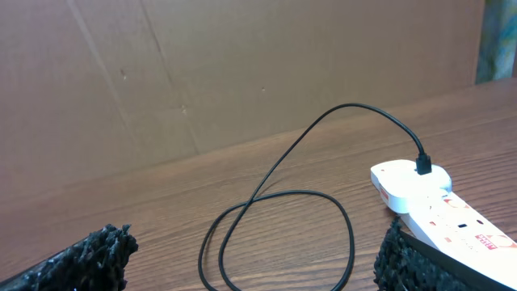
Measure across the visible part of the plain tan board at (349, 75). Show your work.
Real size ≈ 67.9 cm
Endpoints: (172, 75), (474, 75)
Size in the image = 474 − 172 = 302 px
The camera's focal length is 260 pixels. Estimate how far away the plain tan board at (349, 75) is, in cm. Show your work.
Distance = focal length × real size ÷ size in the image = 260 × 67.9 ÷ 302 = 58.5 cm
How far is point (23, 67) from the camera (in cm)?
57.3
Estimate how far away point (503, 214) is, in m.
0.29
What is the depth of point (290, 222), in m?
0.36
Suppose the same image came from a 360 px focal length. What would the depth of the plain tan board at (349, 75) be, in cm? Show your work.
Distance = focal length × real size ÷ size in the image = 360 × 67.9 ÷ 302 = 80.9 cm
